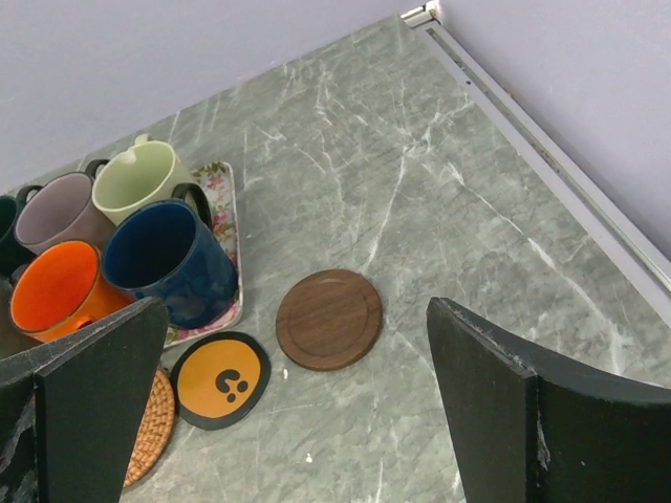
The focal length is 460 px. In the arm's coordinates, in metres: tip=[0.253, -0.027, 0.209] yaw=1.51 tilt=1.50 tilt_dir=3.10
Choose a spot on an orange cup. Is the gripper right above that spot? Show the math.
Orange cup: pixel (65, 298)
Going straight down, the gripper lands at: (400, 447)
Gap right in the picture ≈ -0.275 m
Gap up in the picture ≈ 0.132 m
Picture right, in the arm's axes = (cos(yaw), sin(yaw)) = (cos(1.51), sin(1.51)) = (0.061, 0.998)
Picture up, in the arm's axes = (-sin(yaw), cos(yaw)) = (-0.998, 0.061)
Move = gap right * picture right + gap up * picture up = -0.275 * (0.061, 0.998) + 0.132 * (-0.998, 0.061) = (-0.149, -0.266) m
Goal = tip + move = (0.253, -0.027) + (-0.149, -0.266) = (0.104, -0.293) m
Distance to move = sqrt((-0.149)^2 + (-0.266)^2) = 0.305 m
Lined up (within 0.02 m)? 0.305 >= 0.02, so no
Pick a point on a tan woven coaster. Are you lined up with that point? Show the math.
Tan woven coaster: pixel (158, 419)
Going straight down, the gripper lands at: (400, 447)
Gap right in the picture ≈ -0.190 m
Gap up in the picture ≈ 0.032 m
Picture right, in the arm's axes = (cos(yaw), sin(yaw)) = (cos(1.51), sin(1.51)) = (0.061, 0.998)
Picture up, in the arm's axes = (-sin(yaw), cos(yaw)) = (-0.998, 0.061)
Move = gap right * picture right + gap up * picture up = -0.190 * (0.061, 0.998) + 0.032 * (-0.998, 0.061) = (-0.044, -0.188) m
Goal = tip + move = (0.253, -0.027) + (-0.044, -0.188) = (0.209, -0.215) m
Distance to move = sqrt((-0.044)^2 + (-0.188)^2) = 0.193 m
Lined up (within 0.02 m)? 0.193 >= 0.02, so no
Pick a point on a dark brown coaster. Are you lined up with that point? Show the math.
Dark brown coaster: pixel (331, 306)
Going straight down, the gripper lands at: (400, 447)
Gap right in the picture ≈ -0.044 m
Gap up in the picture ≈ 0.113 m
Picture right, in the arm's axes = (cos(yaw), sin(yaw)) = (cos(1.51), sin(1.51)) = (0.061, 0.998)
Picture up, in the arm's axes = (-sin(yaw), cos(yaw)) = (-0.998, 0.061)
Move = gap right * picture right + gap up * picture up = -0.044 * (0.061, 0.998) + 0.113 * (-0.998, 0.061) = (-0.115, -0.037) m
Goal = tip + move = (0.253, -0.027) + (-0.115, -0.037) = (0.138, -0.064) m
Distance to move = sqrt((-0.115)^2 + (-0.037)^2) = 0.121 m
Lined up (within 0.02 m)? 0.121 >= 0.02, so no
